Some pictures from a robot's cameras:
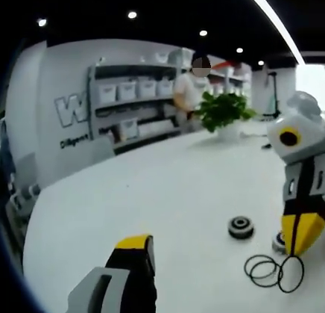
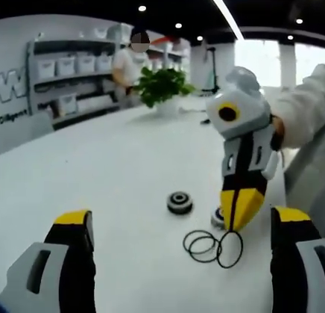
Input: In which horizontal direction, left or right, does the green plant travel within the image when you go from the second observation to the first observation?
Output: right
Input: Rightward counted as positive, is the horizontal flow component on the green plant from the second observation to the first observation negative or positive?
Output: positive
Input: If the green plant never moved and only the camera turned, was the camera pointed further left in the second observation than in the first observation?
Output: no
